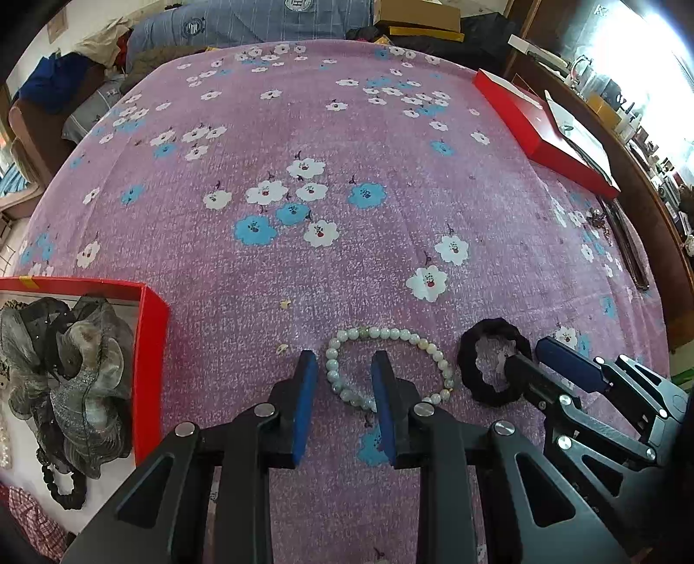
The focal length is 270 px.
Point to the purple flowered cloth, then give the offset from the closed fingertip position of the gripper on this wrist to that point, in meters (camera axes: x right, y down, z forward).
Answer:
(348, 130), offset (0.003, -0.176, 0.076)

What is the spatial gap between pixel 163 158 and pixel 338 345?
217 millimetres

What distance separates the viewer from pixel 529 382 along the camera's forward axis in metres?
0.113

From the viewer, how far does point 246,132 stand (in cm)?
19.4

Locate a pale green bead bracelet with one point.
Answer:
[434, 346]

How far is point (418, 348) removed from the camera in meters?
0.139

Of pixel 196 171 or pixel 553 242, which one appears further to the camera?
pixel 553 242

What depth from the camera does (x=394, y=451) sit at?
0.212ft

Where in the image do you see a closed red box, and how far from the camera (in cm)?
[536, 130], 22.3 cm

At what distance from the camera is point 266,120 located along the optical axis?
203 mm

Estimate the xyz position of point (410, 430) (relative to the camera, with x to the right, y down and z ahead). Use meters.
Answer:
(0.020, 0.042, 0.071)

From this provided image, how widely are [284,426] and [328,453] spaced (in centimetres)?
5.8

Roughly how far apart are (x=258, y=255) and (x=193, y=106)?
232 millimetres

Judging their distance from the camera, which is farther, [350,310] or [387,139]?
[387,139]

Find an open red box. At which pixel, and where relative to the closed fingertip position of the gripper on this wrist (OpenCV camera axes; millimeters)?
(152, 346), offset (-96, -6, -25)

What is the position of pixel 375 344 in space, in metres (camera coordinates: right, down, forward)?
(0.016, 0.028, 0.137)

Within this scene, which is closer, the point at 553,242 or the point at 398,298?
the point at 398,298

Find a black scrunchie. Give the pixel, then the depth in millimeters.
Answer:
(470,378), 130 millimeters

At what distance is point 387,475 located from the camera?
110 mm

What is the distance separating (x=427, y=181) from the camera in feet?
0.630

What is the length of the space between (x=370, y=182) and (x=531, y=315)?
15.3cm

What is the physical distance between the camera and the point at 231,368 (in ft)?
0.401
